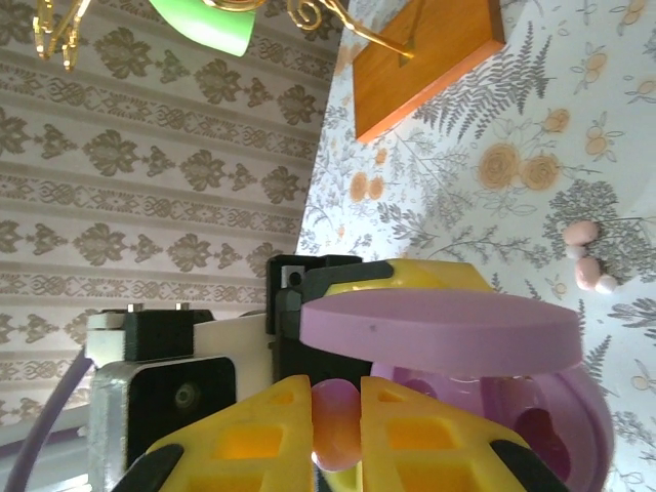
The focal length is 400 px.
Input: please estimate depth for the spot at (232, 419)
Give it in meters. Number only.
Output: 0.072
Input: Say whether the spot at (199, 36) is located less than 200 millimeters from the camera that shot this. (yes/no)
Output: No.
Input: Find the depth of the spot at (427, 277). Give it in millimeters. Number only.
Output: 119
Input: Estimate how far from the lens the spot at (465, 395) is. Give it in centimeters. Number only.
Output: 9.4
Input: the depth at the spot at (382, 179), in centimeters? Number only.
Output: 48.7
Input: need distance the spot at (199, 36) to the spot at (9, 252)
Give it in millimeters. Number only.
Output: 412
